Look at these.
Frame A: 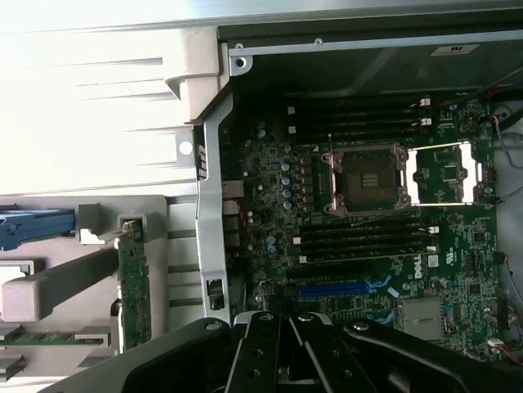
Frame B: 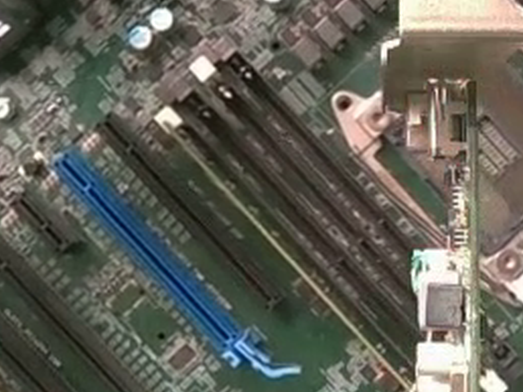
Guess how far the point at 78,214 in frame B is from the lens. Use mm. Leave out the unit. 304
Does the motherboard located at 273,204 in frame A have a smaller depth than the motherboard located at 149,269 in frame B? No
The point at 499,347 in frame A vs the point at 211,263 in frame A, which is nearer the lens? point at 211,263 in frame A
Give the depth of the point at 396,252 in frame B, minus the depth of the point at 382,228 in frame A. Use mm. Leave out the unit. -67
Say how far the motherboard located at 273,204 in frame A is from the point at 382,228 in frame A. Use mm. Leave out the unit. 122
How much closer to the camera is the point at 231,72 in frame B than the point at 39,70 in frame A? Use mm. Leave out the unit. 74
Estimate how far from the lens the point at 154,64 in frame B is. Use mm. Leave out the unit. 301
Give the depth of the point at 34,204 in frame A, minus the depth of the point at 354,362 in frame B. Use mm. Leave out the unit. 72
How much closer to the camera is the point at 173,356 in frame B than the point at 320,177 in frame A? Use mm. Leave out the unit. 53
